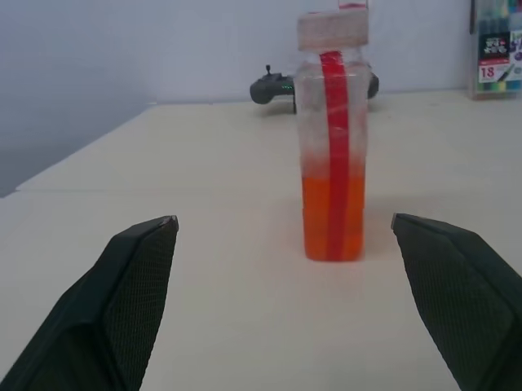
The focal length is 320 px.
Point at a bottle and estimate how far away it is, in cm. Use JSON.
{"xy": [332, 77], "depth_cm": 17.2}
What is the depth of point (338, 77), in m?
0.17
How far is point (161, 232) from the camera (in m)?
0.09
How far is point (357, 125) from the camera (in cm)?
18.4
